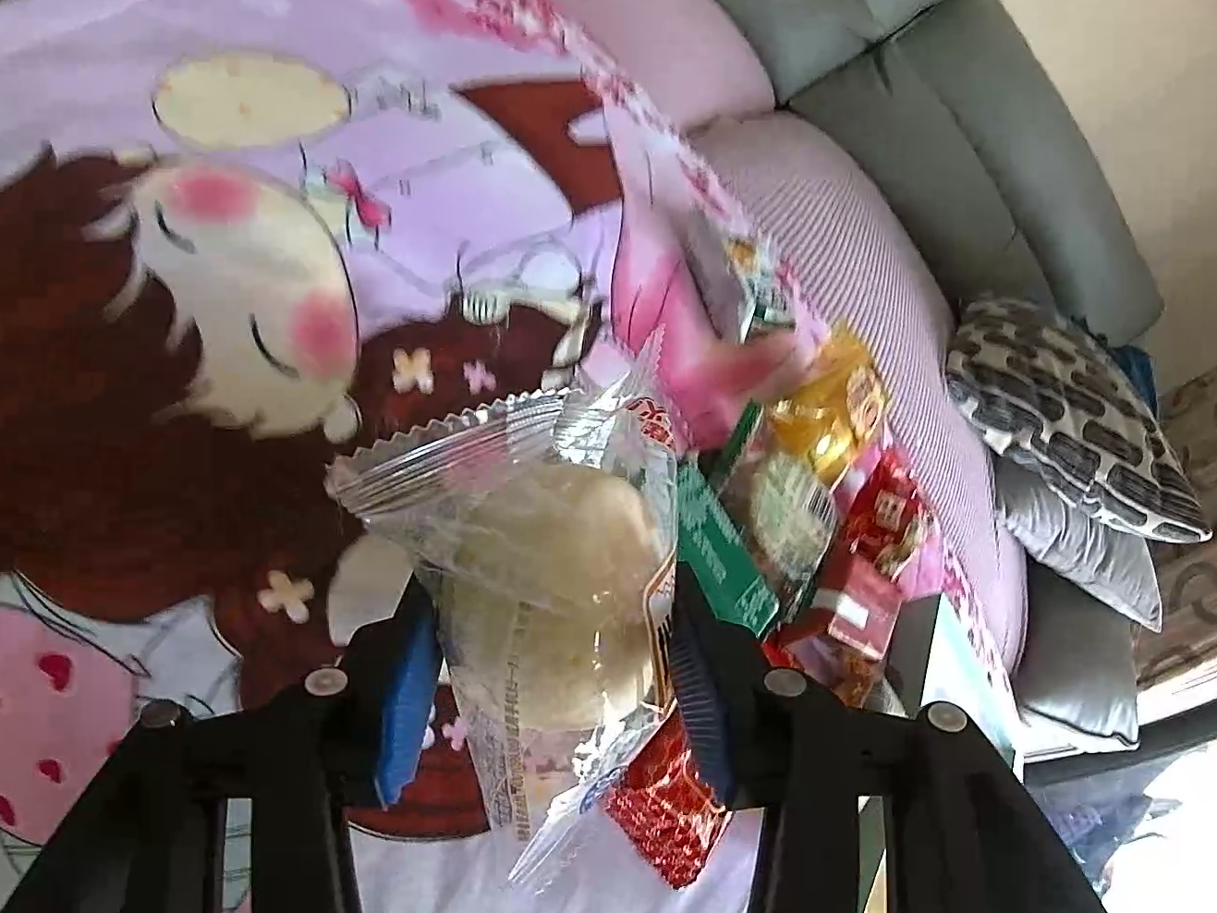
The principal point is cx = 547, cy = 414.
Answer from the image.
Operator: Measured from the camera, what are the coordinates of the pale round pastry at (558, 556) along x forward, y left, z up? Please use inches.
Robot: 3.9, -0.1, -0.9
Operator: What are the coordinates, in inches, of the green packet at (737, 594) in a camera-centered frame with axes x forward, y left, z up?
Robot: 7.1, -2.5, -2.2
